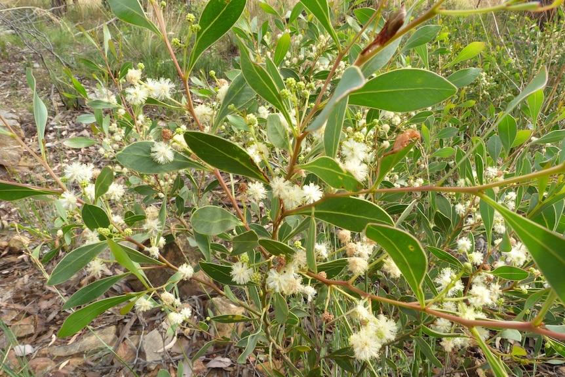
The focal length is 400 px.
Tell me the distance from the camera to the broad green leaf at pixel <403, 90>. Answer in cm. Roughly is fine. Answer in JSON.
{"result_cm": 28}
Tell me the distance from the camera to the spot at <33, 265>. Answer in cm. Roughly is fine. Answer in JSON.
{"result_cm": 85}
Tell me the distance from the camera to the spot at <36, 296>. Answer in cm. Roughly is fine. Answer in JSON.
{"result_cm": 79}
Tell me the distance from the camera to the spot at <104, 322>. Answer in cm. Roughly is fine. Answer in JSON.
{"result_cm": 73}
